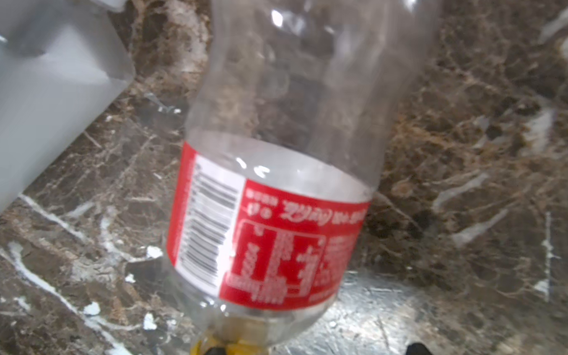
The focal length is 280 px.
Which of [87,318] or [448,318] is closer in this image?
[448,318]

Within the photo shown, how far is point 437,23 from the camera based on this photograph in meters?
0.10

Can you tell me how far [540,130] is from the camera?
0.10 metres

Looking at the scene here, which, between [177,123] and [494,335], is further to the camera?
[177,123]

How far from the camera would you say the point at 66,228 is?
174mm

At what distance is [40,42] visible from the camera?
0.361 ft

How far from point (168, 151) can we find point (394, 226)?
0.11m

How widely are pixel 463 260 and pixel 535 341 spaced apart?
0.04 metres

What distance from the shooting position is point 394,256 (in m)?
0.12

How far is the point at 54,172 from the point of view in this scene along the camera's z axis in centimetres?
17.3

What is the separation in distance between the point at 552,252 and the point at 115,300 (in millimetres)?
216

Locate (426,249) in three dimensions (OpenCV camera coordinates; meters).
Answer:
(0.061, 0.029, 0.112)

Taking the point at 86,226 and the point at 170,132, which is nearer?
the point at 170,132

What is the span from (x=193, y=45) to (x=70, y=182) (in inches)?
3.97

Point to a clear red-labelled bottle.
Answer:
[285, 168]

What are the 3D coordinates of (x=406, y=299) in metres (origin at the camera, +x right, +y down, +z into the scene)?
(0.055, 0.051, 0.116)

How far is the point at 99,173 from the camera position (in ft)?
0.54

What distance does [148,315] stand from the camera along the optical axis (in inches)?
6.38
